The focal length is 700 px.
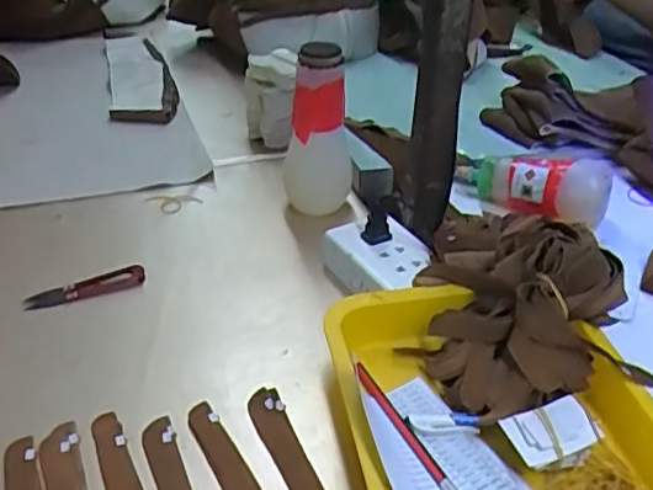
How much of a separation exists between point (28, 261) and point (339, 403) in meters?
0.372

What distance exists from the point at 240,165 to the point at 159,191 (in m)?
0.113

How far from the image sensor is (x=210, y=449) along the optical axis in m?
0.473

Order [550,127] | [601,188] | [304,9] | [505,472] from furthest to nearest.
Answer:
[304,9] → [550,127] → [601,188] → [505,472]

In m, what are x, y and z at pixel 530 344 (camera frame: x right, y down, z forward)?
(0.140, 0.068, 0.480)

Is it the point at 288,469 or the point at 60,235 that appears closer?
the point at 288,469

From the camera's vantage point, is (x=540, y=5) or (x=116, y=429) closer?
(x=116, y=429)

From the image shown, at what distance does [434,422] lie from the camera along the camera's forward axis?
1.579 feet

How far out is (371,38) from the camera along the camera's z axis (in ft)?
3.454

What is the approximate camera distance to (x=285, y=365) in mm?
535

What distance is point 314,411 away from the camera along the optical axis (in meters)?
0.496

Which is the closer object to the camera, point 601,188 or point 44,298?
point 44,298

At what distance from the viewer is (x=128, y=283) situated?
610 millimetres

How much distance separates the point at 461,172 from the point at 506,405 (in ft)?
1.102

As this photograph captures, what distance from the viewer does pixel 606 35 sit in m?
1.122

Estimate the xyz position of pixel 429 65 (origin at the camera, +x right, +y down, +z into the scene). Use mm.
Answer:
(84, -146, 568)

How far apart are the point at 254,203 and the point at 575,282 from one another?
1.205ft

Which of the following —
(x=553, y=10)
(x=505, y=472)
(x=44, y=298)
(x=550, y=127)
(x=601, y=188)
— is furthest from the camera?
(x=553, y=10)

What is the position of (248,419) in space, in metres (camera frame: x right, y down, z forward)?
(-0.055, 0.124, 0.494)

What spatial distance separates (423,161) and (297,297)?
161mm

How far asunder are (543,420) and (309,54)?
38.0cm

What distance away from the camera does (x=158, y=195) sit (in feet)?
2.416

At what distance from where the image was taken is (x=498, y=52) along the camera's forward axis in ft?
3.475
